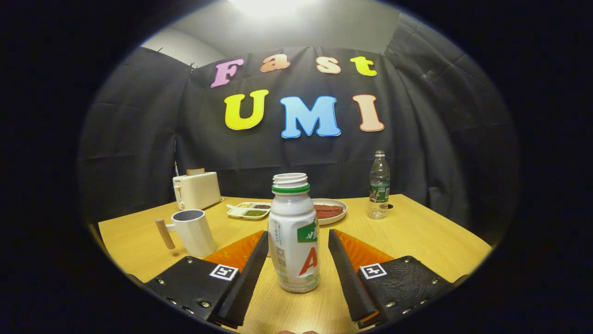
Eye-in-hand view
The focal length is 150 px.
**how far away is the table @ (x=416, y=236) from the cup @ (x=192, y=230)**
~0.476 m.

**how far away is pixel (x=192, y=131) from pixel (x=353, y=254)**
~1.262 m.

**how far away is pixel (x=182, y=232) from pixel (x=294, y=160)**
~0.697 m.

**how far away is pixel (x=207, y=130) from pixel (x=326, y=172)**
~0.867 m.

